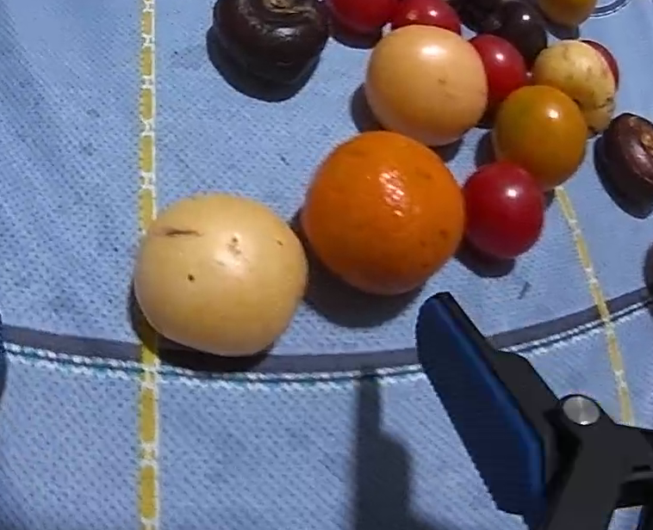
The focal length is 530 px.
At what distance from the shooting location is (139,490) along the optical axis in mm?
120

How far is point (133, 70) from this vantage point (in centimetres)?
17.1

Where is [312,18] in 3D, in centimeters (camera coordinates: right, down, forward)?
(-0.3, -8.6, 17.3)

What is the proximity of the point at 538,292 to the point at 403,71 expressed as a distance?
0.290ft

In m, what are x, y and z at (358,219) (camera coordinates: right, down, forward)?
(0.008, -0.011, 0.130)

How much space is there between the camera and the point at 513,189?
157 mm

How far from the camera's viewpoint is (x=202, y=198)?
0.417ft

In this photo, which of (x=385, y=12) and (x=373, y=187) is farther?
(x=385, y=12)

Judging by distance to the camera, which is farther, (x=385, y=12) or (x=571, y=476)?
(x=385, y=12)

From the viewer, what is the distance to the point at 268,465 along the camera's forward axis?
0.434ft

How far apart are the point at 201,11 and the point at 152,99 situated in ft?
0.164

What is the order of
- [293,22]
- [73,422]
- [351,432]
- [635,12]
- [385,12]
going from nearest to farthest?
[73,422] < [351,432] < [293,22] < [385,12] < [635,12]

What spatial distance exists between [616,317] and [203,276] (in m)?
0.154

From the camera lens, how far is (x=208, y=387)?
0.445ft

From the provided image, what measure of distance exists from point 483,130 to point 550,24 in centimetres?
11.1

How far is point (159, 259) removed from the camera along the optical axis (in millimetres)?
118

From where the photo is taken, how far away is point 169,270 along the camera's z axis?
11.7 centimetres

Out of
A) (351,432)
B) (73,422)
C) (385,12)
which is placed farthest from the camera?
(385,12)

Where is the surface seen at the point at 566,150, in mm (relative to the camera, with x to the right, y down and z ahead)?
(86, -35, 170)

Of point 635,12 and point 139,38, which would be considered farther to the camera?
point 635,12

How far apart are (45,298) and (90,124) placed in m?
0.063

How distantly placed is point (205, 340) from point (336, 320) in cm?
4.4

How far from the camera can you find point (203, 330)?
12.1 centimetres
